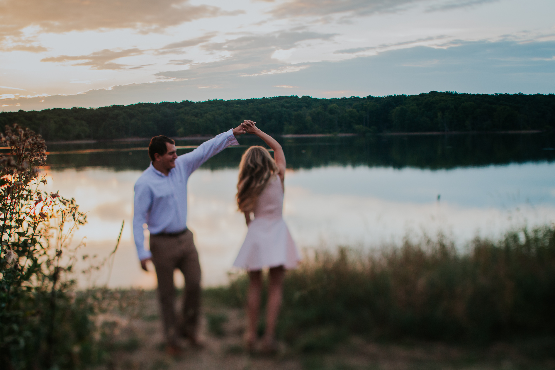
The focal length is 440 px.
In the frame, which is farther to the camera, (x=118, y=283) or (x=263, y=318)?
(x=118, y=283)

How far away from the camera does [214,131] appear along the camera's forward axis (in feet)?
108

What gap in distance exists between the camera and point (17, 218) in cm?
432

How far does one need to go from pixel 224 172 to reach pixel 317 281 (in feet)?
104

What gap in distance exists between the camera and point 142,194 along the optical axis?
11.3ft

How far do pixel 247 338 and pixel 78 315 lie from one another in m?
1.37

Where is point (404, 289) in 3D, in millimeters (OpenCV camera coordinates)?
(1115, 925, 3937)

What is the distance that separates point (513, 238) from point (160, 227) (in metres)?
4.37

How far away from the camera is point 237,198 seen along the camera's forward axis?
11.3 ft

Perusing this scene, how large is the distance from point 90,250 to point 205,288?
7.44m

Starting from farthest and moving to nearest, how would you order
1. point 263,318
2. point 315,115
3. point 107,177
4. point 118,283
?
point 315,115
point 107,177
point 118,283
point 263,318

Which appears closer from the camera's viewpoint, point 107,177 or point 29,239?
point 29,239

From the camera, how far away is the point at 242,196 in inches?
135

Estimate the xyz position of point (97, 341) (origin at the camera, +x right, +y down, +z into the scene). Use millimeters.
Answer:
(-1298, 1131, 3151)

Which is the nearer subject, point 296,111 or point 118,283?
point 118,283

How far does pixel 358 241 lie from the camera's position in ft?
25.1

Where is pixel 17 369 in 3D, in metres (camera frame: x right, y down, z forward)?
(-1.58, 1.12, 2.64)

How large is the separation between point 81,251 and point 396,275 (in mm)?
8288

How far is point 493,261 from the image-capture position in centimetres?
494

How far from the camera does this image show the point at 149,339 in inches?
154

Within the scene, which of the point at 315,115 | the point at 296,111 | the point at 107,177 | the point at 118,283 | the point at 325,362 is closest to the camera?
the point at 325,362

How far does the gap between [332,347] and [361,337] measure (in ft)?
1.07

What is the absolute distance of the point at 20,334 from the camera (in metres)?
3.15
